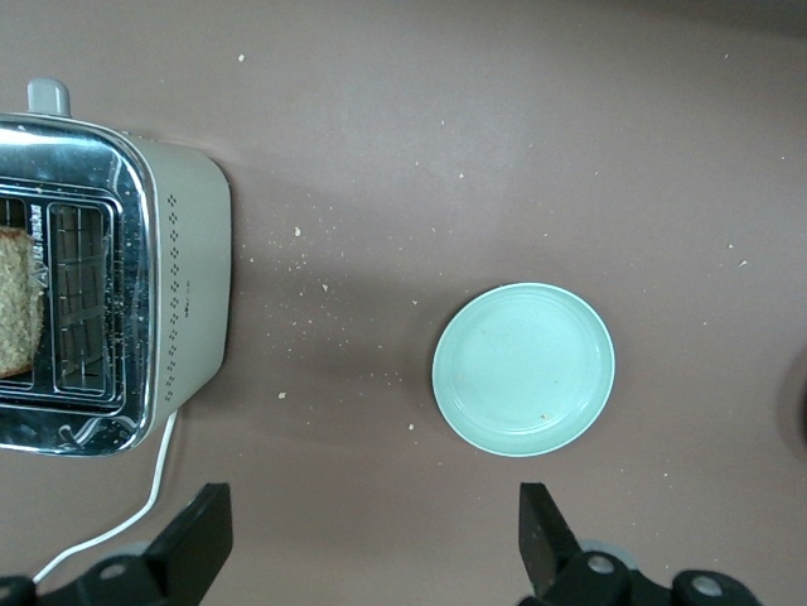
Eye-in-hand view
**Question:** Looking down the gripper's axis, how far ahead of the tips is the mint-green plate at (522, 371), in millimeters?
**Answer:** 379 millimeters

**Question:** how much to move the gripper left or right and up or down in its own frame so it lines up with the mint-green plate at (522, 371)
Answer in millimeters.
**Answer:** right by 138 millimeters, down by 42 millimeters

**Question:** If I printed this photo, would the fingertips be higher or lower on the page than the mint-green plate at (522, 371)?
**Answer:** lower

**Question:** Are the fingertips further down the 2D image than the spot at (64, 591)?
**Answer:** no

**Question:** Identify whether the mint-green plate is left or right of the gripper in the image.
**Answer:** right

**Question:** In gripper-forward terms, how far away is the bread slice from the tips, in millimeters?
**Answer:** 186 millimeters

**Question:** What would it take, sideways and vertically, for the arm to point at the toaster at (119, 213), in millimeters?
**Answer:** left by 187 millimeters, up by 112 millimeters

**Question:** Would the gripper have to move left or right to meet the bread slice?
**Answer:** left

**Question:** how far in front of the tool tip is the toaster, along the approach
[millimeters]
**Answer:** 176 millimeters

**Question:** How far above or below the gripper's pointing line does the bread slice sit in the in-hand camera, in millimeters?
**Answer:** up by 57 millimeters

